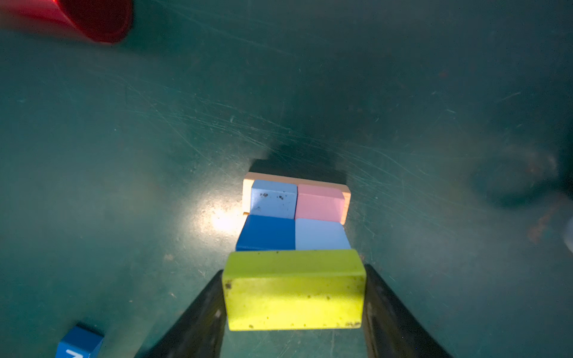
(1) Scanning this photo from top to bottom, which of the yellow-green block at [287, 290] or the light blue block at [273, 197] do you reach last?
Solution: The yellow-green block
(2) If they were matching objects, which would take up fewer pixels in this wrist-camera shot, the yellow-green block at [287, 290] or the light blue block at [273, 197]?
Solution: The light blue block
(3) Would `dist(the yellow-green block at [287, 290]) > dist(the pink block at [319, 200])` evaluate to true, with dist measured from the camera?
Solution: No
